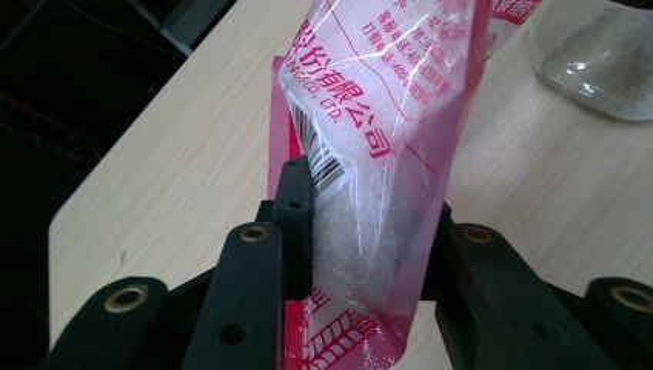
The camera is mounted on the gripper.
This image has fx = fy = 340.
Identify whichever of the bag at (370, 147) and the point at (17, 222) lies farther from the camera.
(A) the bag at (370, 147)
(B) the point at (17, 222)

B

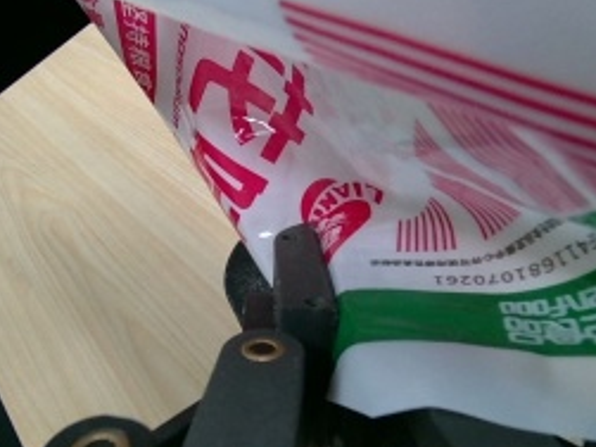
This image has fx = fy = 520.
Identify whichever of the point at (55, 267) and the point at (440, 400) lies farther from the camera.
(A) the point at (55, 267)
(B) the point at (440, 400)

A

